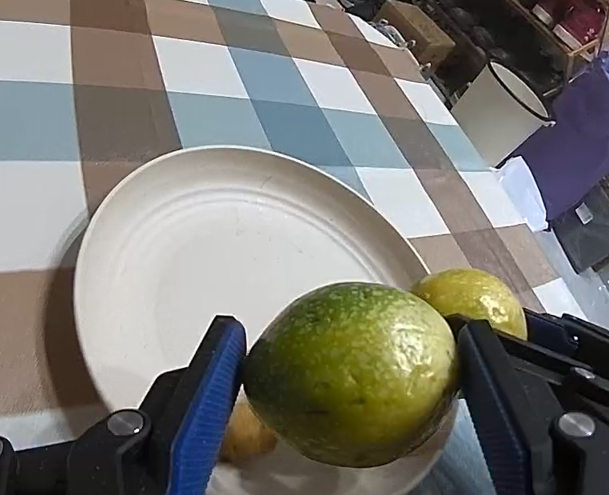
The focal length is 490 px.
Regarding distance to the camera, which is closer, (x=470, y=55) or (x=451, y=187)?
(x=451, y=187)

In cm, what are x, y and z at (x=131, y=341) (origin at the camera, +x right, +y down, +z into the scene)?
(-7.5, 4.1, 20.1)

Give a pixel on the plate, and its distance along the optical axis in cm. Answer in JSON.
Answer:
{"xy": [205, 244], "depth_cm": 24.9}

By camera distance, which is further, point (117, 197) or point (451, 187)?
point (451, 187)

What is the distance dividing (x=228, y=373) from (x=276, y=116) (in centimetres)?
27.2

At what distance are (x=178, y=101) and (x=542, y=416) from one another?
0.29 metres

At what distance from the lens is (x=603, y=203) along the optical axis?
1349mm

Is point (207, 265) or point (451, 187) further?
point (451, 187)

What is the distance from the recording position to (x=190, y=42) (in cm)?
35.4

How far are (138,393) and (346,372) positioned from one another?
0.12m

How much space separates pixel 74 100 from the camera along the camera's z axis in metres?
0.27

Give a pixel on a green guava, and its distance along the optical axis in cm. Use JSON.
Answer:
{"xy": [353, 376], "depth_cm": 10.0}

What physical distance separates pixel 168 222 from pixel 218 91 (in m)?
0.14

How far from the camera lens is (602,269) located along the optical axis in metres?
1.46

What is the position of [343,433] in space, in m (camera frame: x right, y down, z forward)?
(0.008, 0.040, 0.101)

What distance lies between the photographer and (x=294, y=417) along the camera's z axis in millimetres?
104

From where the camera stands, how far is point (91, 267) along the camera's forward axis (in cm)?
19.4

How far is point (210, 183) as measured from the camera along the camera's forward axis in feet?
0.86

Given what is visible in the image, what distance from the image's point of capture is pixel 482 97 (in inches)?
49.93
